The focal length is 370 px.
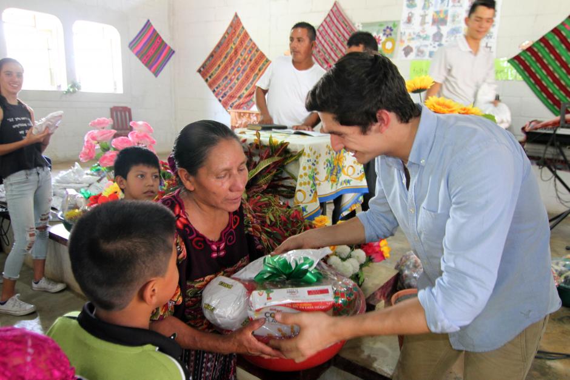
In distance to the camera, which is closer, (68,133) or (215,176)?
(215,176)

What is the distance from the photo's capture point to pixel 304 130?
3033mm

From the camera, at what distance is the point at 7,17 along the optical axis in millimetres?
6348

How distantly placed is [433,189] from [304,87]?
9.02 feet

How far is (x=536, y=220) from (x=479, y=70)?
2859 mm

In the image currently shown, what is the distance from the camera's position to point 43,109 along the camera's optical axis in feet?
22.5

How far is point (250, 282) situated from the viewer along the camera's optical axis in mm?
1195

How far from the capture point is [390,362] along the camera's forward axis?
6.05 feet

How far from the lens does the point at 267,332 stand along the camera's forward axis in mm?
1091

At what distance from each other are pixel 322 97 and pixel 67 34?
779 cm

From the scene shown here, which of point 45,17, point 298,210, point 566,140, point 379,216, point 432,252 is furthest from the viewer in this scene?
point 45,17

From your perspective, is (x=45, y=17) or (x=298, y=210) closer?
(x=298, y=210)

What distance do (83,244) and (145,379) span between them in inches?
12.4

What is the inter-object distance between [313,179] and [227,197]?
1.34 meters

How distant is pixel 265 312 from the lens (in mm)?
1062

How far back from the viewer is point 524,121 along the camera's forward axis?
495cm

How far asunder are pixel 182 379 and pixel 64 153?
773cm

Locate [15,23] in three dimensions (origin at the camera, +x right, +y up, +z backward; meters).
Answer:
(-4.73, 2.92, -6.50)

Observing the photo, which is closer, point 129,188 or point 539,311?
point 539,311

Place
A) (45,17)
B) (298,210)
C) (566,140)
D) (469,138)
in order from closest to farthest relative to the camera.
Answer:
(469,138), (298,210), (566,140), (45,17)

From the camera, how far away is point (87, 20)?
23.8 feet

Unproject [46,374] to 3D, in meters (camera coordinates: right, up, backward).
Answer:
(-0.38, -0.29, -0.59)

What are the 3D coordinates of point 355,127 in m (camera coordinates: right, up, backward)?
(0.19, 0.17, -1.01)
